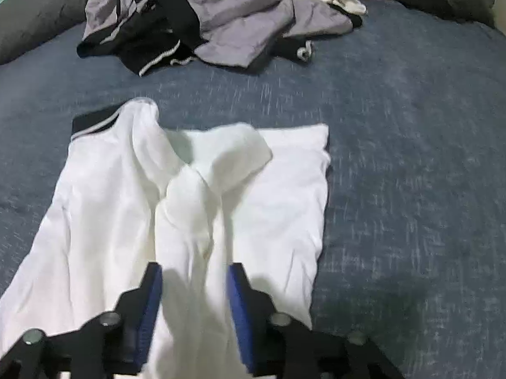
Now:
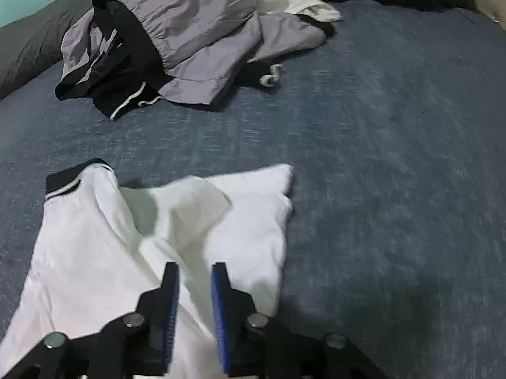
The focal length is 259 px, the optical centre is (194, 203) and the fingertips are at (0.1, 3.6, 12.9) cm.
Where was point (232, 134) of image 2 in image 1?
[268, 96]
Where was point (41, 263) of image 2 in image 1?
[64, 200]
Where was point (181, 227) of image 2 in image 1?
[227, 169]
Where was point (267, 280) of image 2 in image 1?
[312, 224]
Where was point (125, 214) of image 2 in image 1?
[164, 155]
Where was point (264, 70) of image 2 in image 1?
[299, 45]
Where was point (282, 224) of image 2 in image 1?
[323, 176]
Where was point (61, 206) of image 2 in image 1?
[90, 145]
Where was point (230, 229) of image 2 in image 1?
[271, 179]
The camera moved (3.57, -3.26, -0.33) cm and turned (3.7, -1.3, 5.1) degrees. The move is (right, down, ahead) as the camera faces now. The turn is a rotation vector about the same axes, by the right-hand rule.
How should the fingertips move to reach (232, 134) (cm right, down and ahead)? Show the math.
In image 1: (268, 96)
Lens distortion: too large to triangulate
Depth by eye ≈ 25.6 cm
Right of the camera ≈ 3.9 cm
Down from the camera ≈ -7.0 cm
Offset = (right, down, depth) − fingertips = (3.9, -7.0, 25.6) − (0.1, 3.6, 12.9) = (3.8, -10.6, 12.7) cm
Between the fingers? no
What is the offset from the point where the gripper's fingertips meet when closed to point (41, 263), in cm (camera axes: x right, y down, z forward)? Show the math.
In image 1: (64, 200)
Lens distortion: too large to triangulate
Depth by eye ≈ 21.6 cm
Right of the camera ≈ -14.9 cm
Down from the camera ≈ 5.8 cm
Offset = (right, down, depth) − fingertips = (-14.9, 5.8, 21.6) − (0.1, 3.6, 12.9) = (-15.0, 2.2, 8.7) cm
Between the fingers? no
